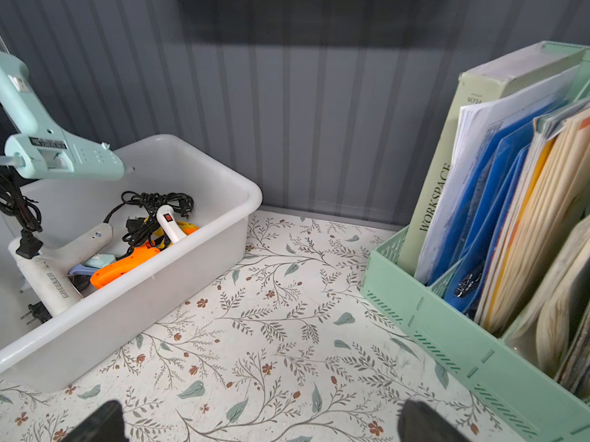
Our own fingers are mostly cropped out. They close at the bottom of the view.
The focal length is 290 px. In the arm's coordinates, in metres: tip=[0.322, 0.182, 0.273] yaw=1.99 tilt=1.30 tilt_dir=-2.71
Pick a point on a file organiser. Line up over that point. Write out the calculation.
File organiser: pixel (447, 320)
Spot straight below the gripper: below the picture
Offset right in the picture ≈ 0.197 m
Offset up in the picture ≈ 0.163 m
Picture right, in the arm's axes = (cos(yaw), sin(yaw)) = (cos(1.99), sin(1.99)) = (-0.407, 0.913)
Picture up, in the arm's axes = (-sin(yaw), cos(yaw)) = (-0.913, -0.407)
Move = offset right × picture right + offset up × picture up = 0.197 × (-0.407, 0.913) + 0.163 × (-0.913, -0.407) = (-0.229, 0.114) m
Goal = tip + move = (0.322, 0.182) + (-0.229, 0.114) = (0.093, 0.296) m
Distance to move = √((-0.229)² + 0.114²) = 0.256 m
Lined up already (within 0.02 m)? 0.256 ≥ 0.02, so no
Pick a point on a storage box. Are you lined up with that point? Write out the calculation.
Storage box: pixel (136, 325)
Spot straight below the gripper: below the picture
Offset right in the picture ≈ -0.194 m
Offset up in the picture ≈ 0.195 m
Picture right, in the arm's axes = (cos(yaw), sin(yaw)) = (cos(1.99), sin(1.99)) = (-0.407, 0.913)
Picture up, in the arm's axes = (-sin(yaw), cos(yaw)) = (-0.913, -0.407)
Move = offset right × picture right + offset up × picture up = -0.194 × (-0.407, 0.913) + 0.195 × (-0.913, -0.407) = (-0.099, -0.256) m
Goal = tip + move = (0.322, 0.182) + (-0.099, -0.256) = (0.223, -0.074) m
Distance to move = √((-0.099)² + (-0.256)²) = 0.274 m
Lined up (within 0.02 m)? 0.274 ≥ 0.02, so no
